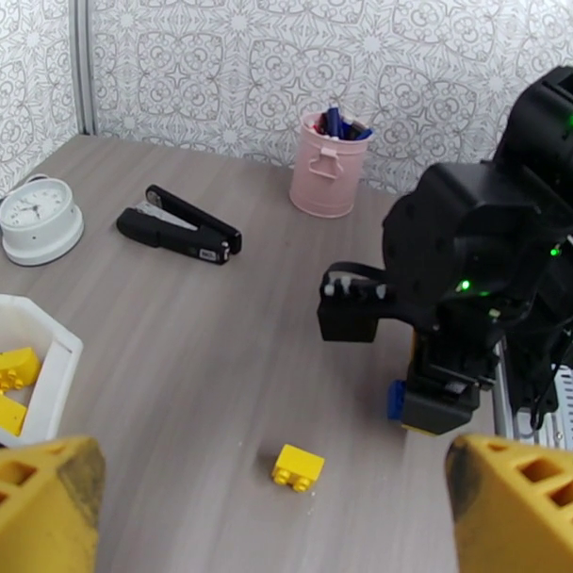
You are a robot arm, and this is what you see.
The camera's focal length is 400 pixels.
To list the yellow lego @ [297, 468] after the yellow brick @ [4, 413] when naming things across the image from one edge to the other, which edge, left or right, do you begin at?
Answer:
Left.
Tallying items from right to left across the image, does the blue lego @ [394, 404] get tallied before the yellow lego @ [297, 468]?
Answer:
Yes.
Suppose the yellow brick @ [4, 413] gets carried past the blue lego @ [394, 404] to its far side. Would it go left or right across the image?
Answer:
Right.
